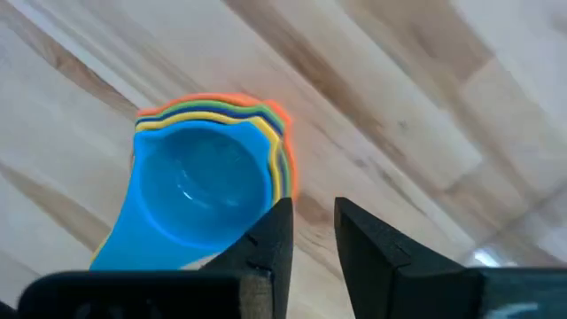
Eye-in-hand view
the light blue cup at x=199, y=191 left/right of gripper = Left
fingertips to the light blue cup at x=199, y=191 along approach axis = 0.04 m
